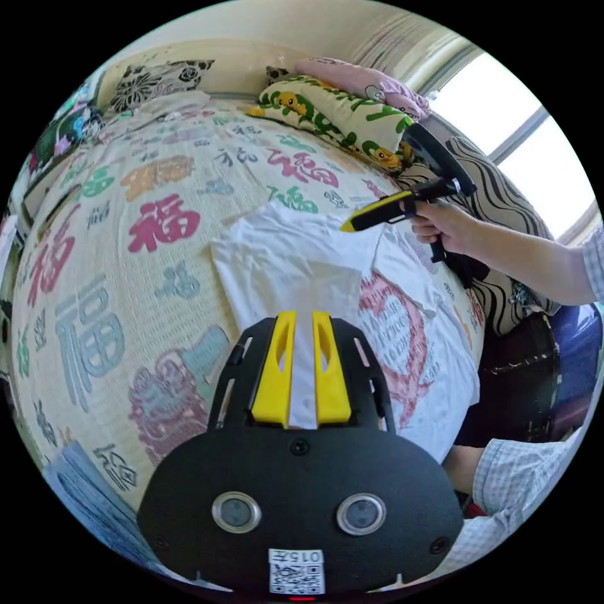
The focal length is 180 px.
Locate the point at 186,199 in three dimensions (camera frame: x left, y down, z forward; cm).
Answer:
(22.8, -20.8, 25.4)

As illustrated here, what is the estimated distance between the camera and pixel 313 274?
0.286 meters

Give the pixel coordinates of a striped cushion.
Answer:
(503, 201)

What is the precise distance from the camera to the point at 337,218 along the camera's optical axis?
37.0 cm

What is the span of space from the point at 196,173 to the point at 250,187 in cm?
14.2

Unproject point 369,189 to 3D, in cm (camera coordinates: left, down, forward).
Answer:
(-23.9, -44.7, 55.8)

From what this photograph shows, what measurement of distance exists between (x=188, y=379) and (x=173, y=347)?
1.68 inches

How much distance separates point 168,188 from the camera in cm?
24.6

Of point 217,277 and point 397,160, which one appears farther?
point 397,160

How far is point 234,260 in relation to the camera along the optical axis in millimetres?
246

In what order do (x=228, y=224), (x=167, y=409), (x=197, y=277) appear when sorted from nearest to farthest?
1. (x=167, y=409)
2. (x=197, y=277)
3. (x=228, y=224)

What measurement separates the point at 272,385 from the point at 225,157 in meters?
0.538

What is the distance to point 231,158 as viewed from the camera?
13.28 inches

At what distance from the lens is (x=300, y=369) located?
0.221m

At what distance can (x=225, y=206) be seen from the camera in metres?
0.278

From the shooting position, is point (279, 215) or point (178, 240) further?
point (279, 215)

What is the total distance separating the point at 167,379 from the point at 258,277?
0.601ft

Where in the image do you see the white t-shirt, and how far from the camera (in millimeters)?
(296, 264), 281 millimeters

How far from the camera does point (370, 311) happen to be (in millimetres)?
305

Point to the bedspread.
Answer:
(126,264)
